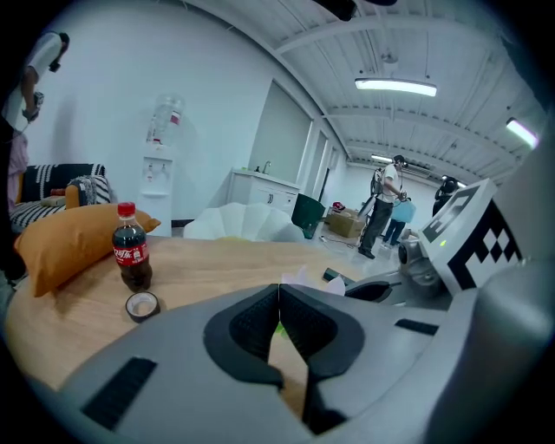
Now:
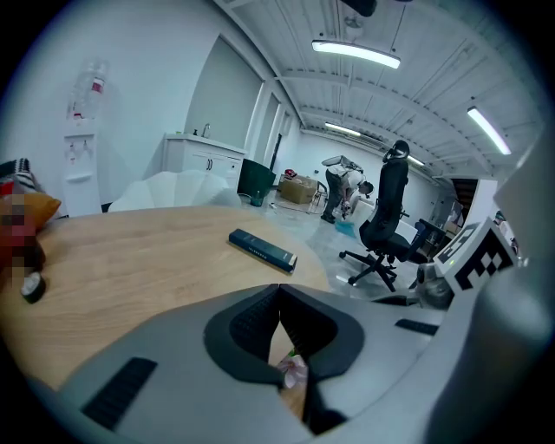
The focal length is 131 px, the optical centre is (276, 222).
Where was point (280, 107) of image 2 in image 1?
[328, 143]
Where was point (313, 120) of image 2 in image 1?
[359, 152]
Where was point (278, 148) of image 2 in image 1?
[326, 182]
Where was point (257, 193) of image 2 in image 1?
[309, 226]
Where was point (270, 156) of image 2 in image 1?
[319, 189]
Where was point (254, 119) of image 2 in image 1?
[305, 155]
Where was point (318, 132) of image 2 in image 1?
[364, 164]
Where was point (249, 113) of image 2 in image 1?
[301, 150]
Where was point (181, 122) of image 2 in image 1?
[246, 159]
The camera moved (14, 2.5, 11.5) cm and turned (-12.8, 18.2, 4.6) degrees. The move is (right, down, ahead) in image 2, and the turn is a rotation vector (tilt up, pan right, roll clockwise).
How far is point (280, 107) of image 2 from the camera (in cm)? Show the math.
Match in image 1: (328, 143)
Lens distortion: too large to triangulate
Depth by eye ~ 284.6 cm
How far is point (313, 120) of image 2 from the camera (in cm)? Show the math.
Match in image 1: (359, 152)
Lens distortion: too large to triangulate
Depth by eye ~ 366.5 cm
